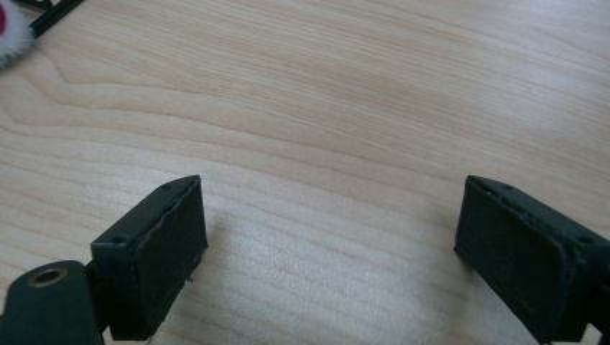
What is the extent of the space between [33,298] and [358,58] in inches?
5.26

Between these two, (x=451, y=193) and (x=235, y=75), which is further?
(x=235, y=75)

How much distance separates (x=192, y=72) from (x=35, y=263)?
89 millimetres

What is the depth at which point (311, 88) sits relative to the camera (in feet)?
0.43

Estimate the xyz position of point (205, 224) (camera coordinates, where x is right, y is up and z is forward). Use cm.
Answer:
(-3.1, -1.7, 9.8)

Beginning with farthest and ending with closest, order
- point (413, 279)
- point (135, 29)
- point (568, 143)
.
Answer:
point (135, 29), point (568, 143), point (413, 279)

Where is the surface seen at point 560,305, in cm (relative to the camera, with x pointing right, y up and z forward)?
(4.7, -2.5, 5.7)

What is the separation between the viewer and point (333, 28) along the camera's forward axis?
5.90 inches

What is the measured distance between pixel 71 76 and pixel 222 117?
0.07 meters

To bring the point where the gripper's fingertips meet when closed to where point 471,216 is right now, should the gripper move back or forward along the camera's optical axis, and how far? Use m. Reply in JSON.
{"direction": "back", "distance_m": 0.032}

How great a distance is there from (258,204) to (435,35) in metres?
0.12

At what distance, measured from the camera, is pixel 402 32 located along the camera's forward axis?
14.8cm

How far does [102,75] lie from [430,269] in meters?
0.15

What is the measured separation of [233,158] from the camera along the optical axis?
11.5 centimetres

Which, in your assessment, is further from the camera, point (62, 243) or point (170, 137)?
point (170, 137)

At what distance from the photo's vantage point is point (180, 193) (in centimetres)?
7.5

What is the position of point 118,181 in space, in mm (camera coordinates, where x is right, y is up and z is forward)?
(-66, -3, 111)

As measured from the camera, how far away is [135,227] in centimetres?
6.1

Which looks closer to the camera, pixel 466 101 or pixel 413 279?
pixel 413 279

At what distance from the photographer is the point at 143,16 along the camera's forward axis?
15.5 cm

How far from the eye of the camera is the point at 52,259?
0.321ft

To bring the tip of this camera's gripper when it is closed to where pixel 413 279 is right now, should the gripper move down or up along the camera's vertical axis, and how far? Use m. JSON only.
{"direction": "down", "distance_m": 0.026}

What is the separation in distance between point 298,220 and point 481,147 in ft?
0.24

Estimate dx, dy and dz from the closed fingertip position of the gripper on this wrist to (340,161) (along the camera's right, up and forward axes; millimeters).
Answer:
(4, 10, 2)

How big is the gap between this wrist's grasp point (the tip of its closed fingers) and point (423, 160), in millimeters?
37

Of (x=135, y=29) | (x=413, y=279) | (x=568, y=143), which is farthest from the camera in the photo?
(x=135, y=29)

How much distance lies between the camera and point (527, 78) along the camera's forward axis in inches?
5.27
